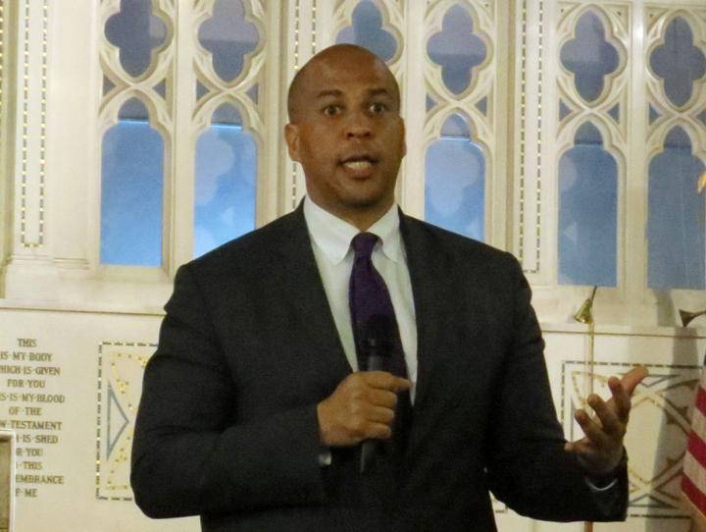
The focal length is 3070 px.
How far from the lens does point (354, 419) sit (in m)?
4.81

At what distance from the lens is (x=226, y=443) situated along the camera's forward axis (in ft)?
16.9

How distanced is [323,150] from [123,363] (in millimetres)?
7093

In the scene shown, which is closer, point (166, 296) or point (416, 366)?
point (416, 366)

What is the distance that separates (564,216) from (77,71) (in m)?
2.70

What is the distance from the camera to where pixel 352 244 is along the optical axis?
572cm

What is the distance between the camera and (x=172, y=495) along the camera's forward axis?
17.0 feet

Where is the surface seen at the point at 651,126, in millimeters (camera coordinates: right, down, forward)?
(1448, -678, 14875)

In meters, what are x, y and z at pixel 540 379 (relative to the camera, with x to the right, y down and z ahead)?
(0.35, 0.21, 5.66)

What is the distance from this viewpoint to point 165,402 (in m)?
5.34

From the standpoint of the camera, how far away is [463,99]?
47.6 ft

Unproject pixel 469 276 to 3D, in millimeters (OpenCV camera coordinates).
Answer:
(218, 19, 5766)

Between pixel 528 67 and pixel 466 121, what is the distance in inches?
16.3

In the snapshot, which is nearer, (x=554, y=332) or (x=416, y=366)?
(x=416, y=366)

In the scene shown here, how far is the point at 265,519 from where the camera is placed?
17.0 ft

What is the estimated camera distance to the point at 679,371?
13648 millimetres

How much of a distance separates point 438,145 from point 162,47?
5.28 ft

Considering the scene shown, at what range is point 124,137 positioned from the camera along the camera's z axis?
1423 centimetres

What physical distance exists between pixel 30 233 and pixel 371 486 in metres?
8.28

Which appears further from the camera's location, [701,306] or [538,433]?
[701,306]

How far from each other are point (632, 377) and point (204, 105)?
29.4 feet
